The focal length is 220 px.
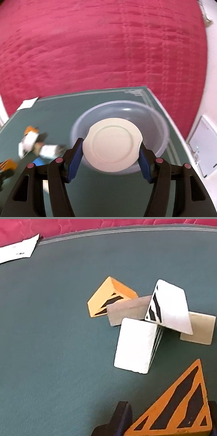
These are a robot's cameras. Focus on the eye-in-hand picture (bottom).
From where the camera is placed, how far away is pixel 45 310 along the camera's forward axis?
0.27 m

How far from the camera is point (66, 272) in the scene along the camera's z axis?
332 mm

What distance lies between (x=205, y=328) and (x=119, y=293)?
0.303 feet

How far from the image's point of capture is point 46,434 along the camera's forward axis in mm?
149

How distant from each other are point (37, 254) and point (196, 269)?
0.30 m

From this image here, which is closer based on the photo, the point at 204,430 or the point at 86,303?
the point at 204,430

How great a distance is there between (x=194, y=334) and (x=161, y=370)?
0.05 m

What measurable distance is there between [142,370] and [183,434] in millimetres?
93

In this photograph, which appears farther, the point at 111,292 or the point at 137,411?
the point at 111,292

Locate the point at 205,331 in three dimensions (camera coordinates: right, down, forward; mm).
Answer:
(87, 3, 186)

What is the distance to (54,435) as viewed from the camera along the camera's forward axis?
0.482 feet

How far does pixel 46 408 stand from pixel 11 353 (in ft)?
0.28

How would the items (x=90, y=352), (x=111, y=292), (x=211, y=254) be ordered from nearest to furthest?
(x=90, y=352) → (x=111, y=292) → (x=211, y=254)

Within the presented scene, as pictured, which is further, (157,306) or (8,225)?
(8,225)

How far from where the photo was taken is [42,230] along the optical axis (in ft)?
1.60

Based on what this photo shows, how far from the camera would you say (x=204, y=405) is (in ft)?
0.29

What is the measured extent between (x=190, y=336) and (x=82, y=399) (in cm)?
11.0

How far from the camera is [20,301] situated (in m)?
0.29

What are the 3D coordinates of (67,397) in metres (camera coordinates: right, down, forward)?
(-0.035, 0.054, 0.170)

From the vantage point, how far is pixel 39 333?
23.5cm

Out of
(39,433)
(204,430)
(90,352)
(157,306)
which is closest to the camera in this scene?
(204,430)

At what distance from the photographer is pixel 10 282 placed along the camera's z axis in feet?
1.14

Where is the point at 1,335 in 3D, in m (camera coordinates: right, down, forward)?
(-0.130, 0.006, 0.246)
